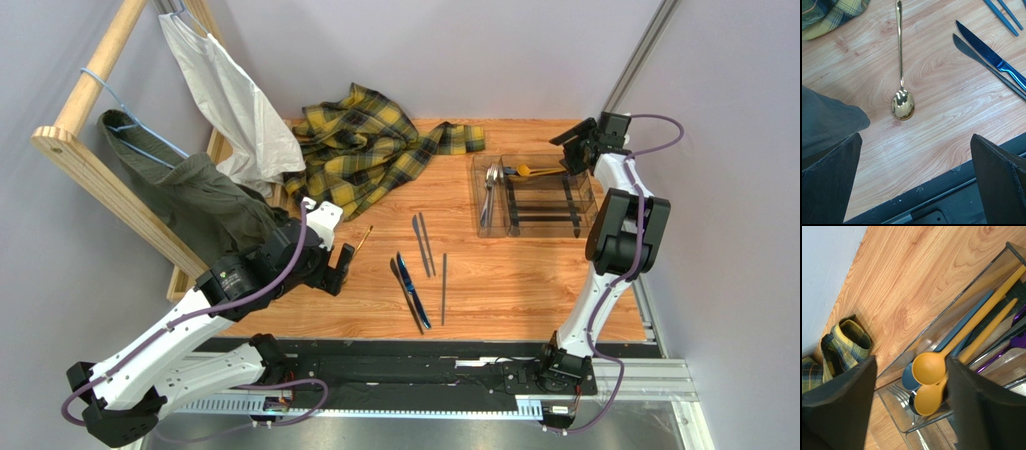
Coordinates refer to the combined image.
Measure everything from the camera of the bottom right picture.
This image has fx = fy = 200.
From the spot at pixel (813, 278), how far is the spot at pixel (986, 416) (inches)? 13.7 inches
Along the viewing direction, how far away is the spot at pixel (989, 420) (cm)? 6.6 centimeters
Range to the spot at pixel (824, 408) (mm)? 64 millimeters
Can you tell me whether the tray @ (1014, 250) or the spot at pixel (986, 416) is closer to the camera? The spot at pixel (986, 416)
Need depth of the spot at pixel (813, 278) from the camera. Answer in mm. 329 millimeters
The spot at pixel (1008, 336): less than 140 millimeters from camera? Nope
